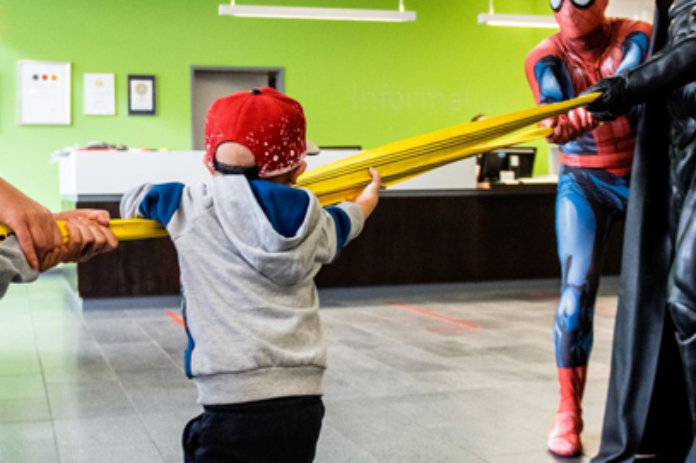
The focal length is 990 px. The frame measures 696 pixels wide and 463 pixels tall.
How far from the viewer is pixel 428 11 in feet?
42.7

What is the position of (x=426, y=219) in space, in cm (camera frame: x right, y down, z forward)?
(71, -11, 919)

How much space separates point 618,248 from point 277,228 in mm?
8335

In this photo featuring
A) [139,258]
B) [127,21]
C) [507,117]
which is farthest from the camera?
[127,21]

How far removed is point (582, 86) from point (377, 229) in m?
5.41

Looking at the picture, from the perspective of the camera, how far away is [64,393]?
176 inches

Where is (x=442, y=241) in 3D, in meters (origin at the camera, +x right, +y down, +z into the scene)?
(0.86, 0.10, 9.26)

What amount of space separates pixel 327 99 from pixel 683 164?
9680 millimetres

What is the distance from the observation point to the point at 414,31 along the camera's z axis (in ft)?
42.4

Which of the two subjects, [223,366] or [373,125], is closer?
[223,366]

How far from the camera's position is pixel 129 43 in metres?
11.6

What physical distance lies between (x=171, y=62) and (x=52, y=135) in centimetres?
169

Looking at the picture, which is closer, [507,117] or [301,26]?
[507,117]

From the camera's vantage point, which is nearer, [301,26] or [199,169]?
[199,169]

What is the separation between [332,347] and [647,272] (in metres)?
2.96

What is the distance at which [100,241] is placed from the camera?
1684mm

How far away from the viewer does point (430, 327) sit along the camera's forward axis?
684 cm

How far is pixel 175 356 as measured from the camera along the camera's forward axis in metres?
5.56

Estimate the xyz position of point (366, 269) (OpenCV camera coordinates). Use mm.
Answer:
(163, 340, 8985)

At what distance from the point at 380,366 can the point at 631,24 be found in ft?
7.80

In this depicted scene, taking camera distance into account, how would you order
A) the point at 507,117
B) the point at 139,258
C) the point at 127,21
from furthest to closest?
the point at 127,21
the point at 139,258
the point at 507,117

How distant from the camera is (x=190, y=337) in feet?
5.95

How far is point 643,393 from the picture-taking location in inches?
126
